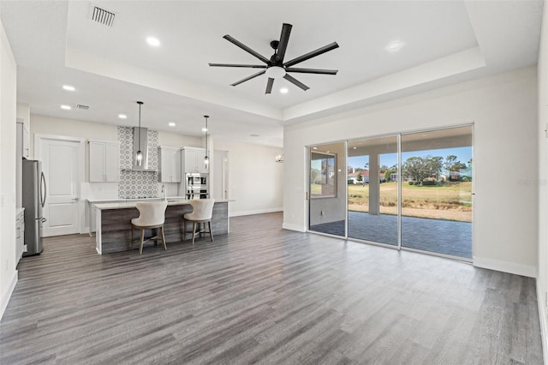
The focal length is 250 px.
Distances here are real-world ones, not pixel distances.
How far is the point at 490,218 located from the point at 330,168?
334cm

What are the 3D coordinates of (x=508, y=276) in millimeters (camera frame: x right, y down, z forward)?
(3259, 1305, 3492)

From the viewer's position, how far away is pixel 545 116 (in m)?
2.33

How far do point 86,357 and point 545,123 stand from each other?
14.2 feet

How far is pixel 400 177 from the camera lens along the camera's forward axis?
4945mm

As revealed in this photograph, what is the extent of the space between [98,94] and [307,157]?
4696mm

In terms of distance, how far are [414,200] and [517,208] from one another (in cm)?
148

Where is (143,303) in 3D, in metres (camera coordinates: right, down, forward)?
(-1.40, 1.30, 2.69)

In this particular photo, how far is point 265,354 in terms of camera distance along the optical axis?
190 centimetres

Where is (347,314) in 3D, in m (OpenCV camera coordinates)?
(0.72, 1.30, 2.47)

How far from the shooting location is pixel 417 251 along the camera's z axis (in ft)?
15.2

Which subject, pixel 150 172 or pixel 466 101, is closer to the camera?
pixel 466 101

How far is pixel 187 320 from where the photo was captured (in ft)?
7.73

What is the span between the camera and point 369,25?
3045 millimetres

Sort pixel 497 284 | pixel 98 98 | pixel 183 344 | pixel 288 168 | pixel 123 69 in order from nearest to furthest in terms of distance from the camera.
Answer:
pixel 183 344
pixel 497 284
pixel 123 69
pixel 98 98
pixel 288 168

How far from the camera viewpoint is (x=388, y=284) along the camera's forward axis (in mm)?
3223

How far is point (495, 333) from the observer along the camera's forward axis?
7.14 ft

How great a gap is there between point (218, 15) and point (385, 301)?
371 centimetres

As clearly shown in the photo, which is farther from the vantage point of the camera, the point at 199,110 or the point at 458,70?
the point at 199,110

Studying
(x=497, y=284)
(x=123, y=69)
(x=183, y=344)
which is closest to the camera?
(x=183, y=344)

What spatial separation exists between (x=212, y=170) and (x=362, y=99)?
5.56 m

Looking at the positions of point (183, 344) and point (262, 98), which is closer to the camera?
point (183, 344)

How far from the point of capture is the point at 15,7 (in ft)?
7.46
